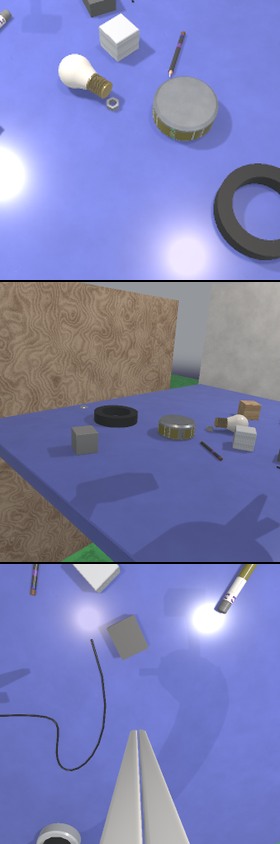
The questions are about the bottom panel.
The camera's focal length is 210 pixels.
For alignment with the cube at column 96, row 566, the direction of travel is left.
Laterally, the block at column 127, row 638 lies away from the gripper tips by 0.3 inches to the left.
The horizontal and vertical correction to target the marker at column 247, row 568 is 6.2 inches to the right and 3.5 inches up.
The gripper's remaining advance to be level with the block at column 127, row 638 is 8.0 inches.
